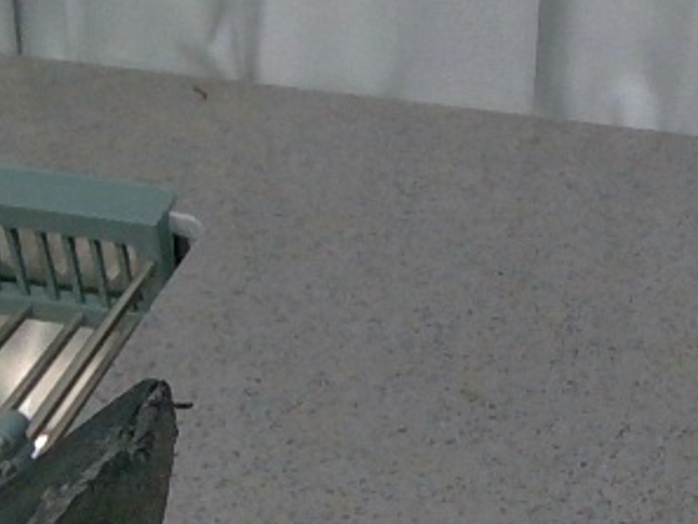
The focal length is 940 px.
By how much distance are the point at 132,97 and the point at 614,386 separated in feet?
1.42

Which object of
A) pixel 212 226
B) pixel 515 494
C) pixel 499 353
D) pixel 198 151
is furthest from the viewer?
pixel 198 151

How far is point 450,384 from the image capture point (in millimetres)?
443

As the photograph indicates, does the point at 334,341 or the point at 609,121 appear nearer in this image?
the point at 334,341

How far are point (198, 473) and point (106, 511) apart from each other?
0.33 metres

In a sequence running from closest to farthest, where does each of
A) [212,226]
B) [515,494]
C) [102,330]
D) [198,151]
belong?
[515,494] → [102,330] → [212,226] → [198,151]

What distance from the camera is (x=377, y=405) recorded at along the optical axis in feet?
1.42

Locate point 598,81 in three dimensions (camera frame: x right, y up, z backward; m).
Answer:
(0.179, 0.130, -0.655)

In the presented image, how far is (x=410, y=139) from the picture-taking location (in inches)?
25.75

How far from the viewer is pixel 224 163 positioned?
0.63m

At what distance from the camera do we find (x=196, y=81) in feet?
2.41

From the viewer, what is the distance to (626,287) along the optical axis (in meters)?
0.51

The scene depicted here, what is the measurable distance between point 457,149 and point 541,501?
1.028 ft

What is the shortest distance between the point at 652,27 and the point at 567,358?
0.28 meters

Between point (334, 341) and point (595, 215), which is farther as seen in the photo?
point (595, 215)

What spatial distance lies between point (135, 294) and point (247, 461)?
16.8cm

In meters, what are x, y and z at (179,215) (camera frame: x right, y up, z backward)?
(-0.097, 0.028, -0.562)

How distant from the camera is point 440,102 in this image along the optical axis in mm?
689

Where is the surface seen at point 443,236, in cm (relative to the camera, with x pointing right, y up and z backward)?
(5.6, 1.5, -55.0)

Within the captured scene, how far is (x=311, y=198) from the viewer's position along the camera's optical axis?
588 mm

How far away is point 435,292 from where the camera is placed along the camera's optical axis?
50.5 centimetres

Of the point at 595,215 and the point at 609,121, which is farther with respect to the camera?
the point at 609,121

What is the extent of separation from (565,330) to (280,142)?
0.26m
